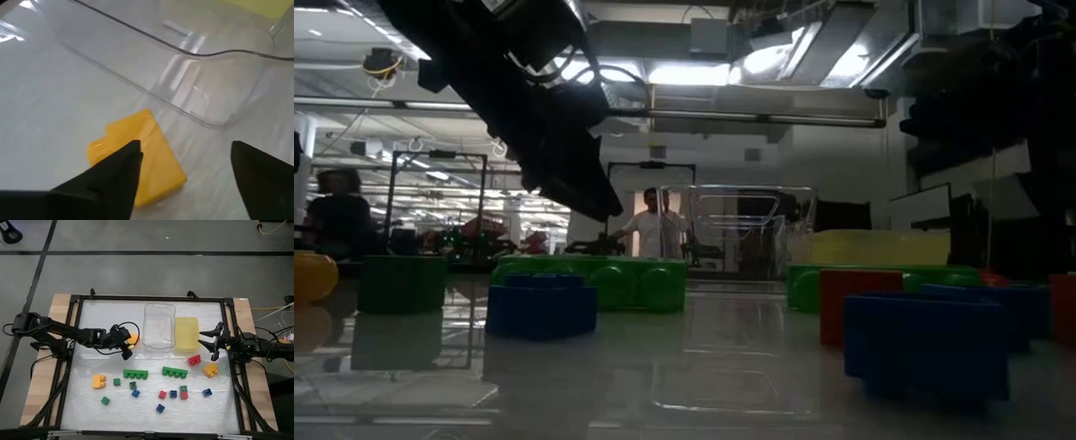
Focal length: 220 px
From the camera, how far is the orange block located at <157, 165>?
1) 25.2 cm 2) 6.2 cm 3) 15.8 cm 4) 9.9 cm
3

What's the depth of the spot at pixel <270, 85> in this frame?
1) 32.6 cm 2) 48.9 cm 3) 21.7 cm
3

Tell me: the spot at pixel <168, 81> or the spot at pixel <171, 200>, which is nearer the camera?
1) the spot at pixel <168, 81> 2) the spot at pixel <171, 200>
2

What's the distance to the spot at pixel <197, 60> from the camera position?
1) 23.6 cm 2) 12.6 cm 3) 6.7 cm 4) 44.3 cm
1

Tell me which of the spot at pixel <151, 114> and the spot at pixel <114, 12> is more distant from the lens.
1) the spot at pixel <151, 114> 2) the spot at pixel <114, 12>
2

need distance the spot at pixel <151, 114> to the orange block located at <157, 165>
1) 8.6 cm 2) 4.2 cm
2

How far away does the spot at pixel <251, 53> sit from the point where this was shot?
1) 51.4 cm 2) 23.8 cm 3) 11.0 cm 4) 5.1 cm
2

